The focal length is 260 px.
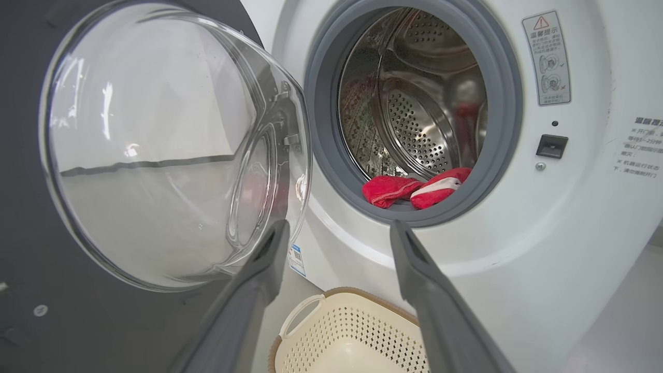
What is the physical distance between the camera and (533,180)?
263mm

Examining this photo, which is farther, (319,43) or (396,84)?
(396,84)

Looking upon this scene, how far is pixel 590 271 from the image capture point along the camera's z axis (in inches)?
9.44

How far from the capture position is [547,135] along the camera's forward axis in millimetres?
241

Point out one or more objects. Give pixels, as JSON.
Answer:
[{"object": "clothes", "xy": [412, 186]}]

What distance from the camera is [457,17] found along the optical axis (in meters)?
0.25

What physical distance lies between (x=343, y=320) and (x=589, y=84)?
52.8 centimetres

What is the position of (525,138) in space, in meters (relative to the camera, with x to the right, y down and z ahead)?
(0.203, -0.048, 0.255)

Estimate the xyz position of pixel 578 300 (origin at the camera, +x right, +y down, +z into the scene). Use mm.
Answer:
(268, 125, 257)

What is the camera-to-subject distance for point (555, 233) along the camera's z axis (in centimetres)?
25.1

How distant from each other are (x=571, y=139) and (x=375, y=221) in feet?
0.95

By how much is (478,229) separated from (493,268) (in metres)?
0.05

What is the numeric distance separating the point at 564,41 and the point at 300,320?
52.0cm

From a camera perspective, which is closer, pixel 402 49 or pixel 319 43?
pixel 319 43

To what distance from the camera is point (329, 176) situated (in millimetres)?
487

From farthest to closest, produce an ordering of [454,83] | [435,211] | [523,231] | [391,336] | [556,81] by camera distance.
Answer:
[454,83], [391,336], [435,211], [523,231], [556,81]

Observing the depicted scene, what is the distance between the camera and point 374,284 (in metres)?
0.49

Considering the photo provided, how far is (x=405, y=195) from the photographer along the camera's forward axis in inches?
17.87
